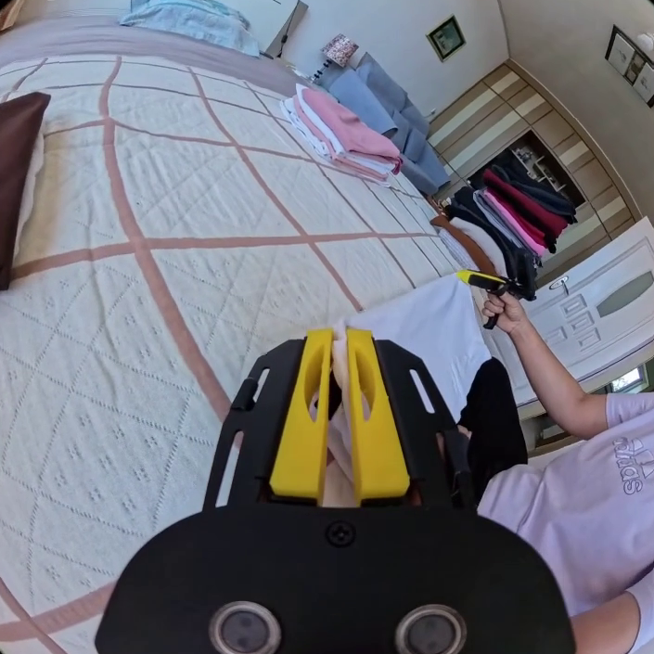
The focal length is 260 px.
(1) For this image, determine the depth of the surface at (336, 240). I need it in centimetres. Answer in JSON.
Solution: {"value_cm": 37}
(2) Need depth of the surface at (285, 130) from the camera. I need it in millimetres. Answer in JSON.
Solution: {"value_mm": 516}
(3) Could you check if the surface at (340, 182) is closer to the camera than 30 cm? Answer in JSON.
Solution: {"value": false}
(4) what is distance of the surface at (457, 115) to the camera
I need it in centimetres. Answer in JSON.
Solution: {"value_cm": 297}
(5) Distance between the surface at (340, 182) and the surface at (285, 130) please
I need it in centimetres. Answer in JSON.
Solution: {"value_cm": 20}
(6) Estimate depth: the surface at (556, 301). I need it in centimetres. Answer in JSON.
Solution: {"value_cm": 182}
